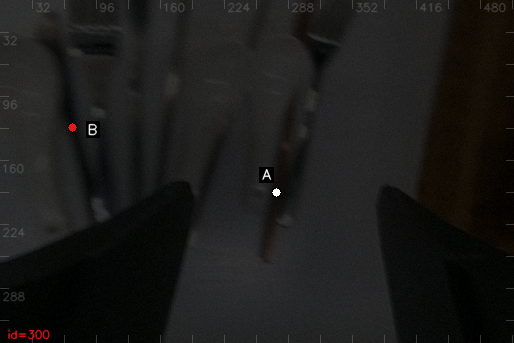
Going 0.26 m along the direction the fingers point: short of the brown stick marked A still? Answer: no
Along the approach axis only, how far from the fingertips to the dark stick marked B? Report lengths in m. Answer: 0.100 m
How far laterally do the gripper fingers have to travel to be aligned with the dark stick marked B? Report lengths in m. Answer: 0.137 m left
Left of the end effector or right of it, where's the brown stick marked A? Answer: left
